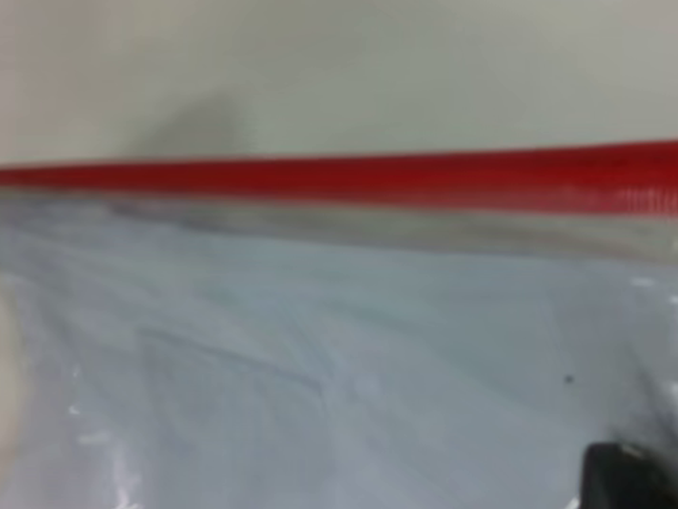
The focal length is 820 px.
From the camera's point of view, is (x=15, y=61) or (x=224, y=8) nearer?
(x=224, y=8)

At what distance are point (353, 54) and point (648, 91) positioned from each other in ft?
0.436

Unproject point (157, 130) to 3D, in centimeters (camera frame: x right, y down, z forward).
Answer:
(-8.8, -6.0, 40.7)

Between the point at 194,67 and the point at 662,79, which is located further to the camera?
the point at 194,67

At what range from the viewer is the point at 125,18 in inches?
18.73

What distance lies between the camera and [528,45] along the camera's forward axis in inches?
12.27

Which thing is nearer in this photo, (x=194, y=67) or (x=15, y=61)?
(x=194, y=67)

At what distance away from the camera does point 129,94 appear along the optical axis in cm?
43.7

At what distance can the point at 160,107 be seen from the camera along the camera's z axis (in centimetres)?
41.5

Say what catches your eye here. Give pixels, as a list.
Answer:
- bag (334, 399)
- strip (402, 177)

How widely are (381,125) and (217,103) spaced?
9.9cm

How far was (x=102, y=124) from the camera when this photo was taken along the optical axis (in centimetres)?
43.6

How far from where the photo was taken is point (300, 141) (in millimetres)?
351

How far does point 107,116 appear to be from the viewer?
1.435 feet

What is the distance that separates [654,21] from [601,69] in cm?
2.4

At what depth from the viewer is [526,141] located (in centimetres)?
29.0

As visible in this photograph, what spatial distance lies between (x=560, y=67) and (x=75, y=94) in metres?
0.282

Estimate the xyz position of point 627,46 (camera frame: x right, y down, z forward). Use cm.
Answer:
(10.0, -7.2, 28.8)
